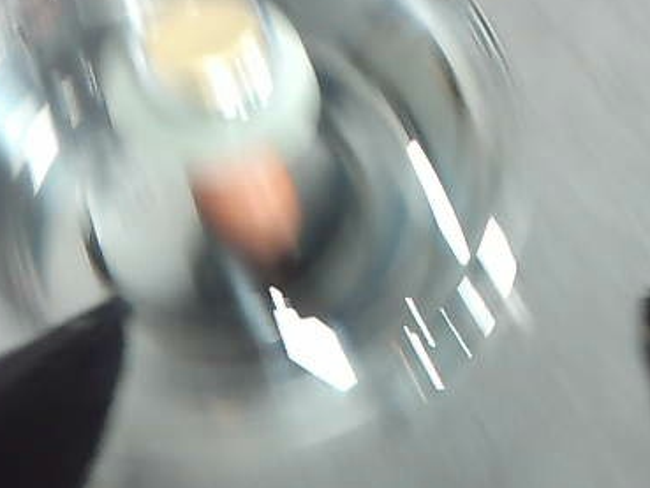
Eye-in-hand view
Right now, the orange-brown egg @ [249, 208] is 23.6cm from the gripper tips.
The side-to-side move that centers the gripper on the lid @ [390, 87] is 0.3cm right.
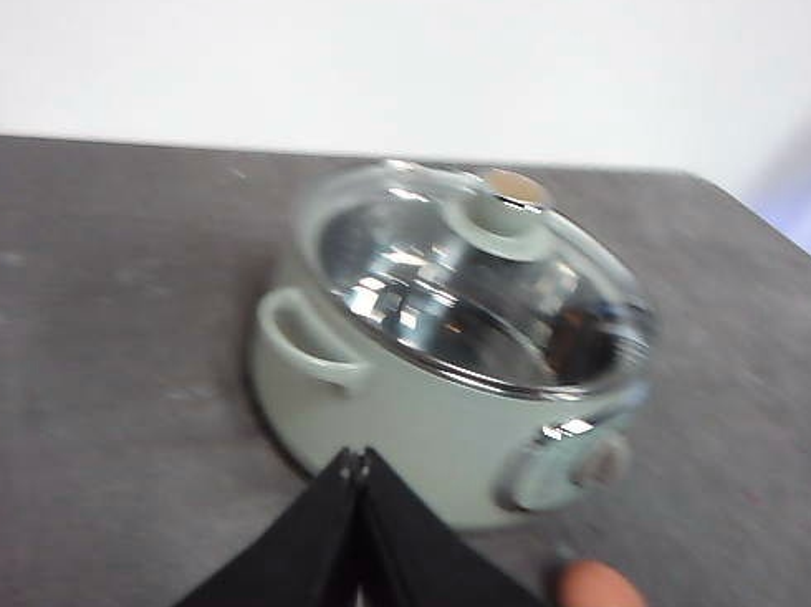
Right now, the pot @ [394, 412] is 26.0cm from the gripper tips.
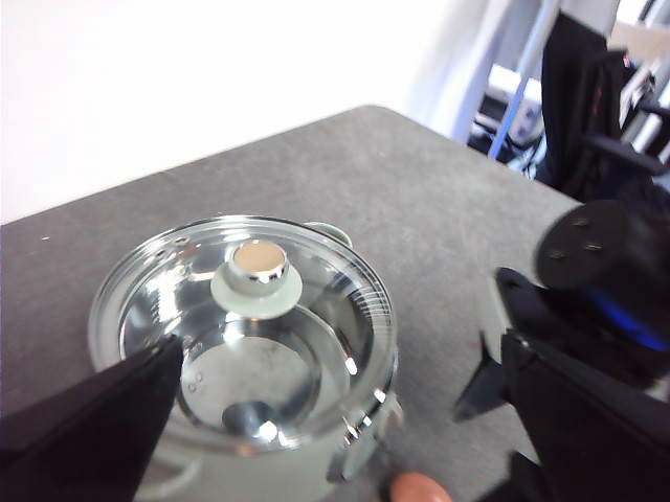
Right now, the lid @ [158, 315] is 33.5cm from the gripper tips.
